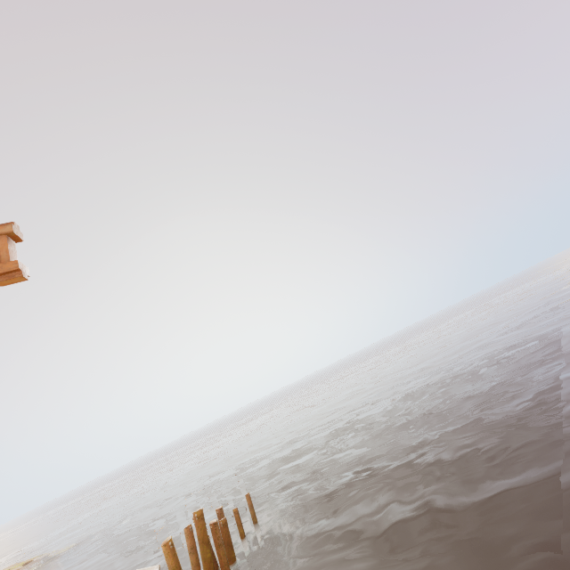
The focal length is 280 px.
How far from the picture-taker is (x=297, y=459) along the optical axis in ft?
67.5

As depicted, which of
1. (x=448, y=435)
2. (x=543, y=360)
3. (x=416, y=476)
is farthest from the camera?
(x=543, y=360)

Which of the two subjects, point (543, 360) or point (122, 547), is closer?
point (543, 360)

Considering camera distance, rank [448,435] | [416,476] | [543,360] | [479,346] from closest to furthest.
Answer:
[416,476]
[448,435]
[543,360]
[479,346]

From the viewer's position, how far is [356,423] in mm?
22547

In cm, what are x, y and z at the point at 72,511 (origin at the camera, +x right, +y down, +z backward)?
(-5362, 5721, -7194)

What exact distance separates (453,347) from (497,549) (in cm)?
3532

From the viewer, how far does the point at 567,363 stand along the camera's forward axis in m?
14.2

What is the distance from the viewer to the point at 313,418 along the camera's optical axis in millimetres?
35438

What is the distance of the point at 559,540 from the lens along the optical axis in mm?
5715

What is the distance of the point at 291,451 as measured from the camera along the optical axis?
23578 millimetres

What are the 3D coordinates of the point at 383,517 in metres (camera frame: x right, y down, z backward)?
(3.17, 7.47, -9.18)

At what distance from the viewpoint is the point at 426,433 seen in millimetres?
14125

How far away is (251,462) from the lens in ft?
88.5

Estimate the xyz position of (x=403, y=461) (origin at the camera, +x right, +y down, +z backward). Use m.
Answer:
(5.10, 7.64, -12.31)

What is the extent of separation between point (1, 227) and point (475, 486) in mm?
12910

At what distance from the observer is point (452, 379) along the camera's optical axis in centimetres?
2159

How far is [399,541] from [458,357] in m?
25.8

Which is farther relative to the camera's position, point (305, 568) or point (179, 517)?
point (179, 517)

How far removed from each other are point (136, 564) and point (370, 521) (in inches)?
573

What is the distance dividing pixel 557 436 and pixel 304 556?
8.86 metres

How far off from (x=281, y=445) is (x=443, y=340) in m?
36.5
